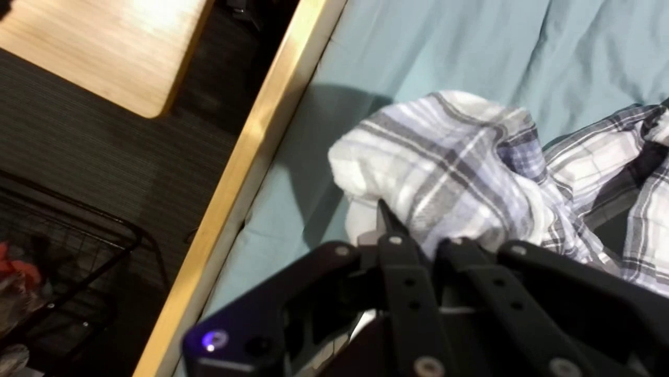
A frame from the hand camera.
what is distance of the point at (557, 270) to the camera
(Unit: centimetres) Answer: About 11.1 cm
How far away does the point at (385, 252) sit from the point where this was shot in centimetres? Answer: About 12.1 cm
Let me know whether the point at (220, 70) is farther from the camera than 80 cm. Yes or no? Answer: Yes
